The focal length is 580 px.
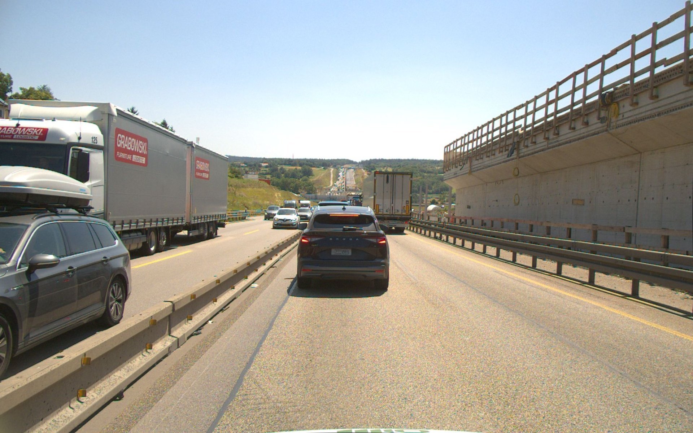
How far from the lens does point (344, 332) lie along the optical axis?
7346mm

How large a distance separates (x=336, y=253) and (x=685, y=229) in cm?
1118

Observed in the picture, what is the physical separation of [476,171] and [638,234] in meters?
18.2

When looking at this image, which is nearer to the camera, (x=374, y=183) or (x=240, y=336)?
(x=240, y=336)

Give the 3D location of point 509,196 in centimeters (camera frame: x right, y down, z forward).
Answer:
(899, -90, 3326)

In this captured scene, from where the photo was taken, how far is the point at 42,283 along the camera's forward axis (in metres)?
5.74

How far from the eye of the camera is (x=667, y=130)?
1630 cm

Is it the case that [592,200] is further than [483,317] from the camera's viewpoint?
Yes

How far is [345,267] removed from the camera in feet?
34.1

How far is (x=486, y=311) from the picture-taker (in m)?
9.19

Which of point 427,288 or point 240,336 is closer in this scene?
point 240,336

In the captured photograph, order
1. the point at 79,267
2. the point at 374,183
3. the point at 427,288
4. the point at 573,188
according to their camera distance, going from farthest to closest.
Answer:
the point at 374,183, the point at 573,188, the point at 427,288, the point at 79,267

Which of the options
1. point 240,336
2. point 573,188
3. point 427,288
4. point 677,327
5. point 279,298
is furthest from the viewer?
point 573,188

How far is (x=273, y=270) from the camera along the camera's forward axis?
48.5ft

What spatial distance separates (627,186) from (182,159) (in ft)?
52.2

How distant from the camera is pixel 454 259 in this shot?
19.2m

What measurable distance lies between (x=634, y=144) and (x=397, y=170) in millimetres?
21857

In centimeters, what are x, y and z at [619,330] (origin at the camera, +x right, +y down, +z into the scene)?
(358, 150, 782)

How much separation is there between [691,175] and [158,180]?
52.6ft

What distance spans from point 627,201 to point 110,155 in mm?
16220

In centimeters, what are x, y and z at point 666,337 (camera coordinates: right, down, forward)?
(400, 152, 742)

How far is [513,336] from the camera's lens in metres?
7.29

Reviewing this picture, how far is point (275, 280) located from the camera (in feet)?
42.0
